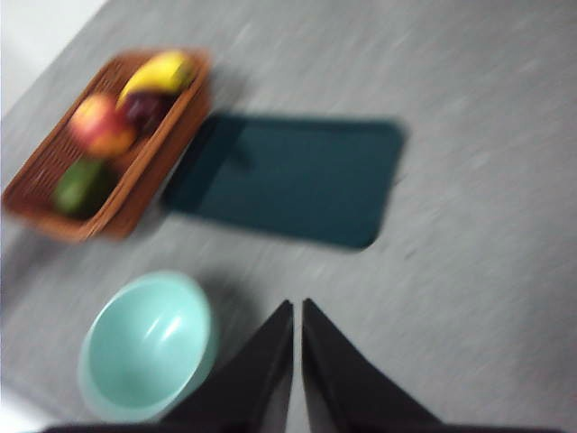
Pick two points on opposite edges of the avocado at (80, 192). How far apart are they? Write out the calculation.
Actual span ≈ 8.0 cm
Endpoints: (64, 214), (104, 161)
Apparent span = √((104 - 64)² + (214 - 161)²) = 66 px
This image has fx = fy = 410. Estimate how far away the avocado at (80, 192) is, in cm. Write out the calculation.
Depth = focal length × actual span / apparent span = 410 × 8.0 / 66 = 49.7 cm
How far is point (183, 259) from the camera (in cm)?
44.5
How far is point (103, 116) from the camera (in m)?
0.51
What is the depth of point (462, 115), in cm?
42.4
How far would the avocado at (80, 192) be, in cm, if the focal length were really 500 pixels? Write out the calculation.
Depth = focal length × actual span / apparent span = 500 × 8.0 / 66 = 60.6 cm
